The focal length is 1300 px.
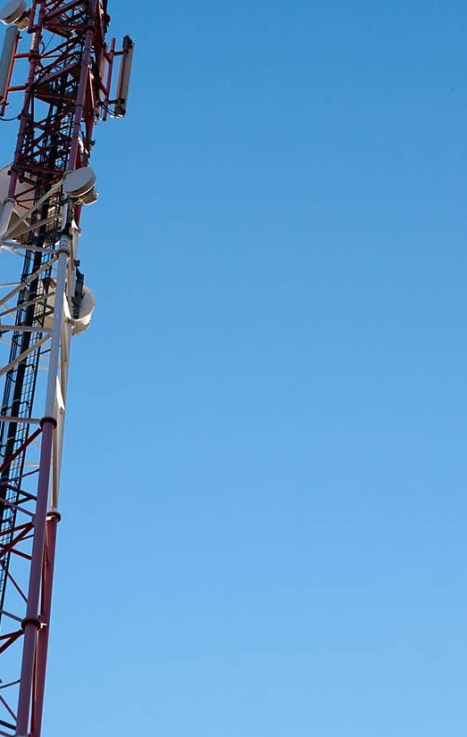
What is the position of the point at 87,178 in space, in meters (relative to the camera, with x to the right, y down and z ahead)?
(-3.51, -4.60, 31.11)

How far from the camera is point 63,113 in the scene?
34.2m

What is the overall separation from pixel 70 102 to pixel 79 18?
3.36m

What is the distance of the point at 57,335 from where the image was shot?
91.8 feet

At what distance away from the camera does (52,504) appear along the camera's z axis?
27.5 meters

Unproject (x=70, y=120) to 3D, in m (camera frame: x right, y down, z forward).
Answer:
(-4.29, -6.56, 33.93)

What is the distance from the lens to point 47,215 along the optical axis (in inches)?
1271

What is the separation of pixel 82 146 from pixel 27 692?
15.6 m

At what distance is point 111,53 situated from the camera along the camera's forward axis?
3609 centimetres

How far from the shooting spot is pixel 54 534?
2719cm

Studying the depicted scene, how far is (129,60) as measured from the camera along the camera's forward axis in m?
35.9

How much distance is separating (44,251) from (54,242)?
934 mm

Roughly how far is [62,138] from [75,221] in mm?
3138

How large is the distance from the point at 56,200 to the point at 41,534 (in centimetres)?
1039

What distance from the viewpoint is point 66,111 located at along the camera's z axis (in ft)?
112

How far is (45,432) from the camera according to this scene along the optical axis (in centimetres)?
2661

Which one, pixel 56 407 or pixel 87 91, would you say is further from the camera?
pixel 87 91

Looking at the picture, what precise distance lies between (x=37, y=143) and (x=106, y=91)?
3084 millimetres

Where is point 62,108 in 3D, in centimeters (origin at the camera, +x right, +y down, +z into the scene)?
(-456, -696, 3433)
